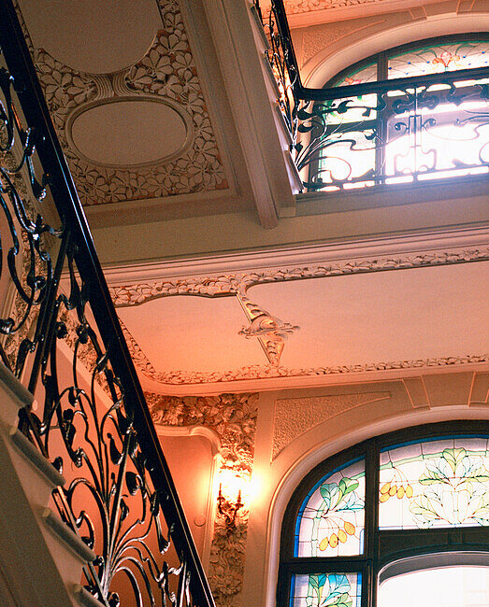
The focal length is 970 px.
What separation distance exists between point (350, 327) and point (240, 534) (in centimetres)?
182

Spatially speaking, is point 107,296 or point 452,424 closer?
point 107,296

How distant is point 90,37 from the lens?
6.18 meters

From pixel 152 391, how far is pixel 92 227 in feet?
6.64

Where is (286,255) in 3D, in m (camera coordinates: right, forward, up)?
(0.28, 6.50, 0.32)

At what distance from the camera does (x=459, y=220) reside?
6276 millimetres

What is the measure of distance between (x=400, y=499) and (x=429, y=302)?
5.64 ft

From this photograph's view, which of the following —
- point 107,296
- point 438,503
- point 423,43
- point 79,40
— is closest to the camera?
point 107,296

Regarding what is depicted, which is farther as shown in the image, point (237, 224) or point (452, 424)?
point (452, 424)

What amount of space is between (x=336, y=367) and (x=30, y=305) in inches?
194

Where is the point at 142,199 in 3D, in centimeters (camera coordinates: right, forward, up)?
(-71, 682, 73)

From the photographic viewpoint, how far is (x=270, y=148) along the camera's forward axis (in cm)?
638

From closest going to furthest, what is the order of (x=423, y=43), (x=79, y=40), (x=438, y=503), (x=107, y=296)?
1. (x=107, y=296)
2. (x=79, y=40)
3. (x=438, y=503)
4. (x=423, y=43)

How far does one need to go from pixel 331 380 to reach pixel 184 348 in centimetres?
127

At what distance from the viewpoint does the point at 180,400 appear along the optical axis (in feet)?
27.6

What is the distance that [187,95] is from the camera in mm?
6256

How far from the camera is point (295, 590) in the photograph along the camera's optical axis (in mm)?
7607

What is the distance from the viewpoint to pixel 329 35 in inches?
360

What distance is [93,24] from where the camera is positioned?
6.11 meters

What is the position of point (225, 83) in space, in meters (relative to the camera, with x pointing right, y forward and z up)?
(-0.12, 6.11, 1.40)

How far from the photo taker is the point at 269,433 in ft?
26.6

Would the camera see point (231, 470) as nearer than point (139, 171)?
No

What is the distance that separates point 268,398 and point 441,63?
136 inches
